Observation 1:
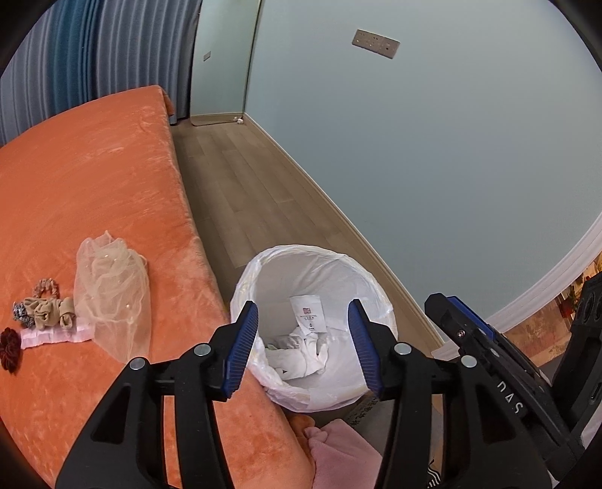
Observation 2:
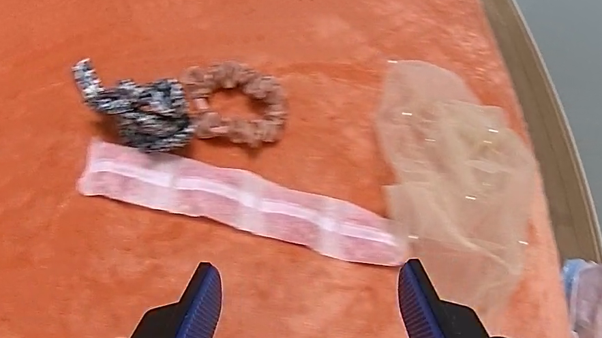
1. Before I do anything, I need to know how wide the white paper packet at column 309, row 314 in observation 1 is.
6.2 centimetres
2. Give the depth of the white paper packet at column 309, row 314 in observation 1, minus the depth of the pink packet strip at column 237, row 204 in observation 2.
23.6 centimetres
